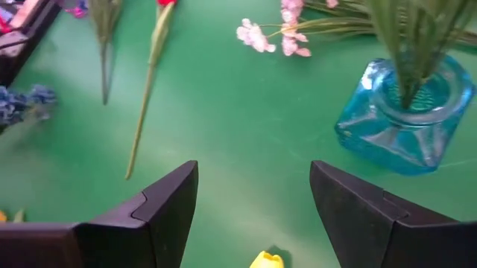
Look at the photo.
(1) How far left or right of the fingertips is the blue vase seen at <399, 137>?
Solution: About 9.3 centimeters to the right, I think.
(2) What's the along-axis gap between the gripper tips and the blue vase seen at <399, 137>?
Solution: About 4.6 centimeters along the axis.
